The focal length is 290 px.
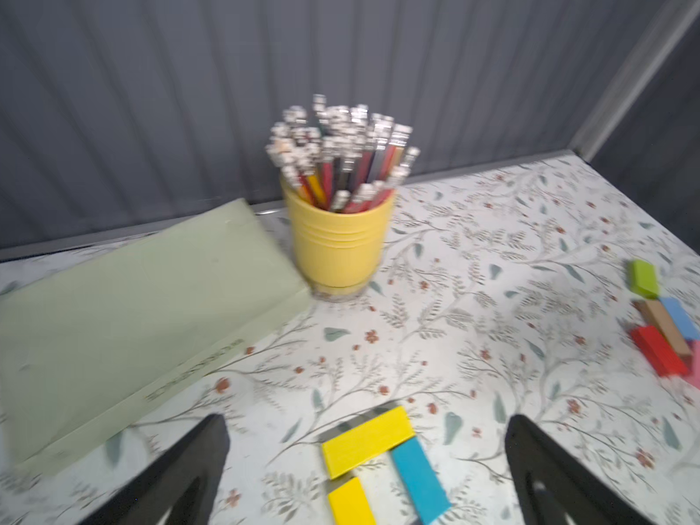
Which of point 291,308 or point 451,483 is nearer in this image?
point 451,483

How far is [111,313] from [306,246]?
0.697ft

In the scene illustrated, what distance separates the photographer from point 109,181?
1.364 feet

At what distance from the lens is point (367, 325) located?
372 millimetres

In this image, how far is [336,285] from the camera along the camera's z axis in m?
0.345

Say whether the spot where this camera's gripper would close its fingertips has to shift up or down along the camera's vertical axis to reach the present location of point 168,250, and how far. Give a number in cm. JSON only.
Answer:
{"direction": "up", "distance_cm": 6.4}

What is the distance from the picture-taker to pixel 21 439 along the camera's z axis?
0.253 m

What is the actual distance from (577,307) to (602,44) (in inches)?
18.13

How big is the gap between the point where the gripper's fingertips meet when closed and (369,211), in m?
0.195

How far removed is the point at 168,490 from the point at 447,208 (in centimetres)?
50.9

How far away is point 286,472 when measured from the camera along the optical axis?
0.280m

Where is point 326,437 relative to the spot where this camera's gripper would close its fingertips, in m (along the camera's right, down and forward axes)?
(-0.028, 0.115, 0.203)

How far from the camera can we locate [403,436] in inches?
11.38

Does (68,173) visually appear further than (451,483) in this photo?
Yes

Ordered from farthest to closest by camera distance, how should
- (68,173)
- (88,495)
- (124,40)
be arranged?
(68,173) → (124,40) → (88,495)

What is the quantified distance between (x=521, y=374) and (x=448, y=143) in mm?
406

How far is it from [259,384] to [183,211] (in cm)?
30.7

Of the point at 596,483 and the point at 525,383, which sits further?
the point at 525,383

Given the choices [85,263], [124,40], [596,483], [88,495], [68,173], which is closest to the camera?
[596,483]

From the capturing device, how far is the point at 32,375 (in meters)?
0.280

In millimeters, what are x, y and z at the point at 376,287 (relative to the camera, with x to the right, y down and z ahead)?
(38, 33, 406)

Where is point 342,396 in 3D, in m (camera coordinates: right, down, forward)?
(-0.007, 0.137, 0.322)

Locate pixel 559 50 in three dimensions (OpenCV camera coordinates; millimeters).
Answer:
(362, -342, 486)

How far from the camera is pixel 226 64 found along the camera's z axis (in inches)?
14.17

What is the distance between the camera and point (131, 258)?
1.169 ft

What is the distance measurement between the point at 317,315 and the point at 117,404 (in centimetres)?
20.3

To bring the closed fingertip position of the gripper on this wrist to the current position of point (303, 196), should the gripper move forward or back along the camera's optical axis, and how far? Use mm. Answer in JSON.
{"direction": "forward", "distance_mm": 180}
